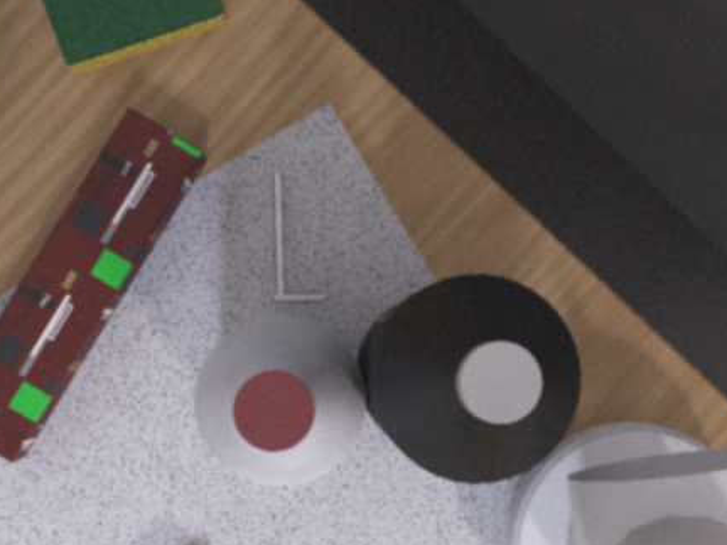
The surface at (81, 238) sits 80.5 centimeters from the camera.
The surface at (70, 365) sits deeper in the scene than the surface at (414, 346), by 21.2 centimeters.
The camera is separated from the box at (73, 287) by 80.4 centimeters.
The picture puts the surface at (34, 274) at a depth of 80.3 centimeters.
Between the surface at (34, 274) and the box at (73, 287), the distance is 2.2 centimeters.
In this photo, of the surface at (73, 7) and the surface at (262, 409), the more distant one is the surface at (73, 7).
Seen from the camera, the surface at (417, 279) lies at a depth of 84.9 centimeters.
